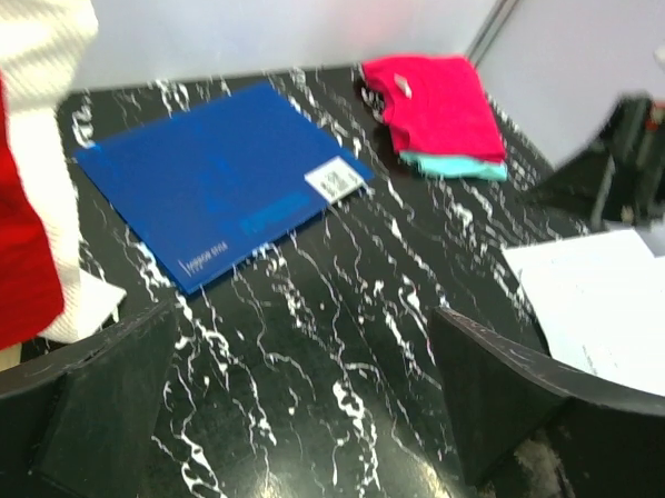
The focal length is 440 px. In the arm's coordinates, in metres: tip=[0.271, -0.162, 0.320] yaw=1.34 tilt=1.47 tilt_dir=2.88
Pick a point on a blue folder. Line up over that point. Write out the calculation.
Blue folder: pixel (211, 181)
Where the gripper would land: (226, 464)
Offset right in the image ≈ -0.057 m
Offset up in the image ≈ 0.332 m
Image right, in the arm's axes = (cos(yaw), sin(yaw)) = (cos(1.34), sin(1.34)) = (0.229, 0.973)
Image up, in the arm's axes = (-sin(yaw), cos(yaw)) = (-0.973, 0.229)
Move = offset right · image right + offset up · image up = -0.057 · (0.229, 0.973) + 0.332 · (-0.973, 0.229) = (-0.336, 0.021) m
Target = tip + move = (0.271, -0.162) + (-0.336, 0.021) = (-0.065, -0.141) m
Distance to move = √((-0.336)² + 0.021²) = 0.337 m
Lined up already (within 0.02 m)? 0.337 ≥ 0.02, so no
